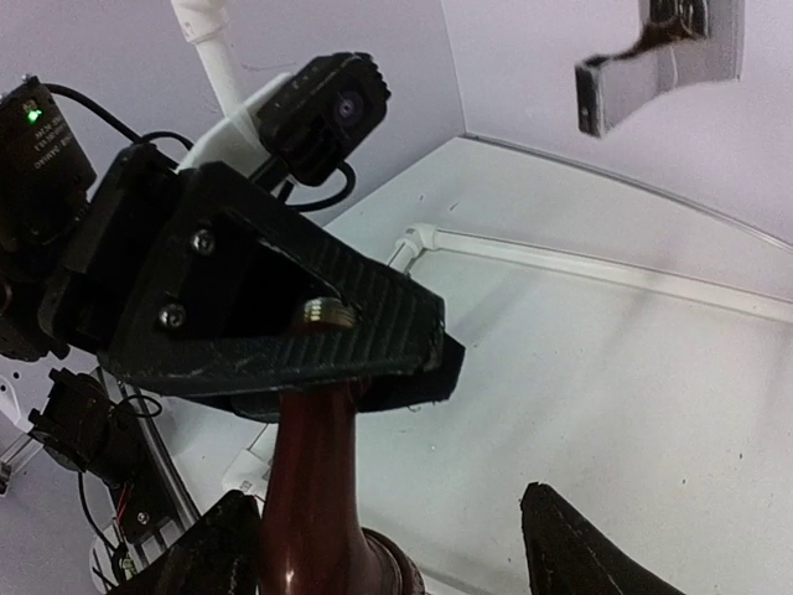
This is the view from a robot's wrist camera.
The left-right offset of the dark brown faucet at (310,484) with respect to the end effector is 0.7 inches left.
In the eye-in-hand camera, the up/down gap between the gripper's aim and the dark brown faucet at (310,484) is 0.7 inches up.
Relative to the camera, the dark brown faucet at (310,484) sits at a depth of 3.2 inches.
